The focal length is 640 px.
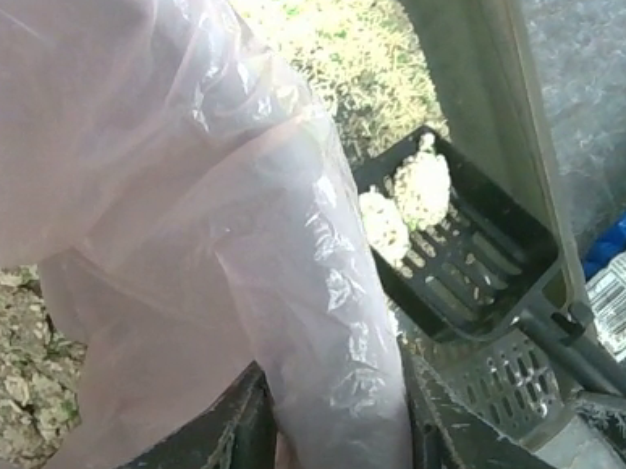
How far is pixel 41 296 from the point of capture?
0.301 m

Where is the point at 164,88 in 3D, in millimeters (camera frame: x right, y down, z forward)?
(-26, -25, 114)

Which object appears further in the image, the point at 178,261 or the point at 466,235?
the point at 466,235

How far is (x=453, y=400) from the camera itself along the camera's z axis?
0.361 ft

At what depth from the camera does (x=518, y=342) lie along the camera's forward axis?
0.370 m

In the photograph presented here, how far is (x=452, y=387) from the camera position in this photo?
0.347 meters

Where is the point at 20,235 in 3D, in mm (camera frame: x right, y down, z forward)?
(-102, 1, 226)

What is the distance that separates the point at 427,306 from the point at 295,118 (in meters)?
0.221

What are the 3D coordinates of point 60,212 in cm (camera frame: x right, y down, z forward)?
(-7.2, -0.6, 18.7)

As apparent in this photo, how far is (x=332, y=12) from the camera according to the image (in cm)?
43.6

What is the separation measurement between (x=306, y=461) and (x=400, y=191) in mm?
251

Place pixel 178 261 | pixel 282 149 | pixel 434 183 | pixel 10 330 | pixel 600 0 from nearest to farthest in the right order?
pixel 282 149 → pixel 178 261 → pixel 10 330 → pixel 434 183 → pixel 600 0

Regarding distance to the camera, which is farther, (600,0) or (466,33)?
(600,0)

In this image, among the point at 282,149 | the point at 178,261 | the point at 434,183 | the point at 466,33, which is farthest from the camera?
the point at 466,33

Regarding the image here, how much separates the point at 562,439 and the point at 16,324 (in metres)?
0.375

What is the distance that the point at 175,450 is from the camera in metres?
0.090

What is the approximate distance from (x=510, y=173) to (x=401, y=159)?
99 mm

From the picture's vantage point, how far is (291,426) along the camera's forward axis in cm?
11.2

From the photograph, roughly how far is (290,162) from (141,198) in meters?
0.048

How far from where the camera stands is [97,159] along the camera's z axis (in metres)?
0.150

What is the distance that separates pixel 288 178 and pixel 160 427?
0.381ft

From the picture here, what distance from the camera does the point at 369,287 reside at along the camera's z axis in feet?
0.368

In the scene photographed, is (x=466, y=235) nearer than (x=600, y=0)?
Yes
